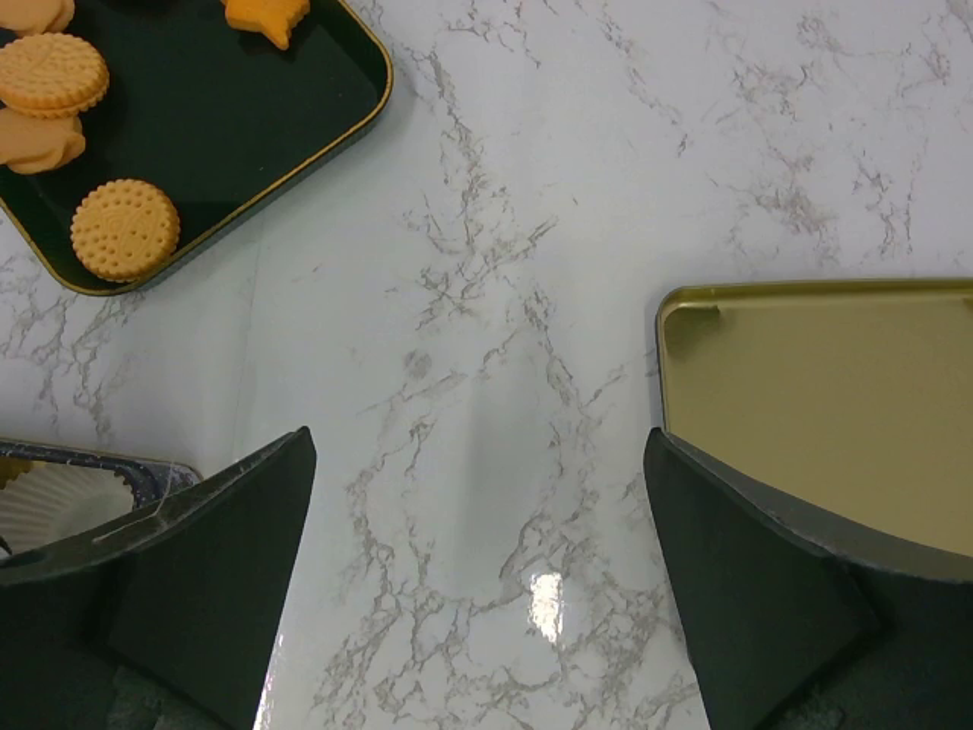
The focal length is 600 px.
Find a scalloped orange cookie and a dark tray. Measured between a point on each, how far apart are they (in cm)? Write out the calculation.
Scalloped orange cookie: pixel (126, 221), depth ≈ 26.9 cm
Dark tray: pixel (210, 114), depth ≈ 29.3 cm
Offset across the image ≈ 6.5 cm
Depth offset = 29.3 - 26.9 = 2.4 cm
Total distance = √(offset across the image² + depth offset²) = √(6.5² + 2.4²) = 6.9 cm
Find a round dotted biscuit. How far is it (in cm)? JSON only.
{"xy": [52, 69], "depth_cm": 27.5}
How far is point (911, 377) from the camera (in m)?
0.277
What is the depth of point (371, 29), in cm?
30.8
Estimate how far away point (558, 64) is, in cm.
30.6
